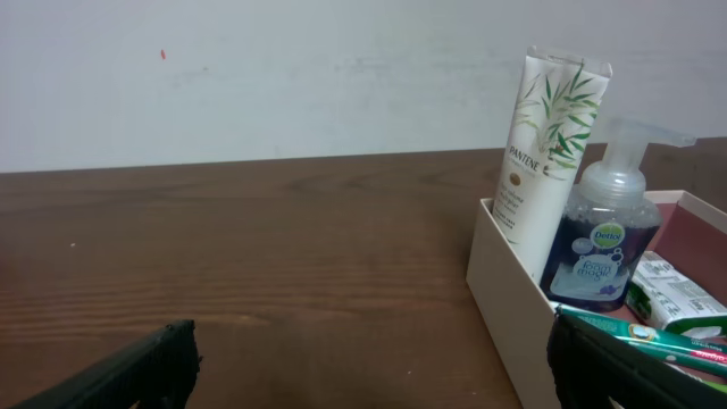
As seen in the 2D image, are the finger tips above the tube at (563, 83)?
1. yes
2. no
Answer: 2
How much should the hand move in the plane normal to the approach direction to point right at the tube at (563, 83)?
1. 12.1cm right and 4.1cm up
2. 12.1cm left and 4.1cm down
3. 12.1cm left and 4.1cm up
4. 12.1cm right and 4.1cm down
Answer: 1
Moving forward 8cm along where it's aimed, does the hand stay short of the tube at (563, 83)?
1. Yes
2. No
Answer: 1
